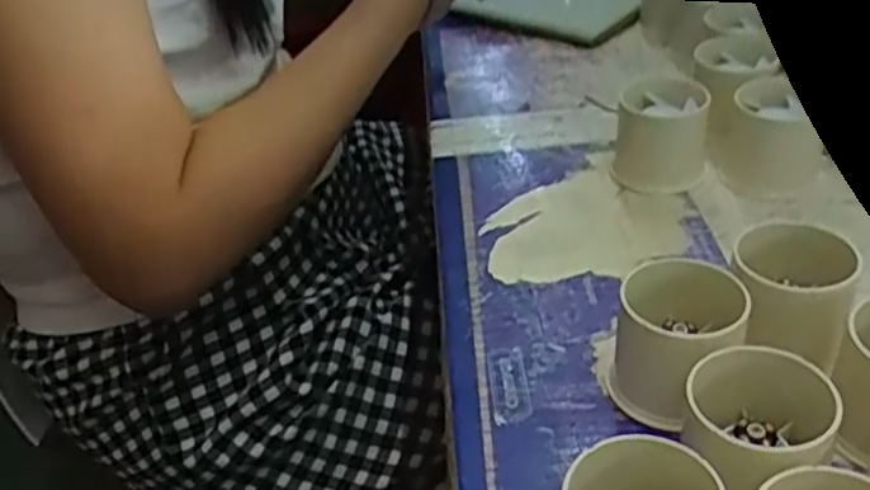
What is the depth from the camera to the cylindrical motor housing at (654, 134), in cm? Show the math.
Opposite edges: (660, 76), (660, 193)
Actual size across the view ≈ 6.9 cm
Size in pixels = 193 - 76 = 117 px
Focal length ≈ 840 px
Depth = focal length * actual size / size in pixels = 840 * 6.9 / 117 = 49.5 cm
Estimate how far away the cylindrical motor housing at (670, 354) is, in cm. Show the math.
Opposite edges: (678, 257), (678, 431)
Actual size across the view ≈ 7.3 cm
Size in pixels = 431 - 257 = 174 px
Depth = focal length * actual size / size in pixels = 840 * 7.3 / 174 = 35.2 cm
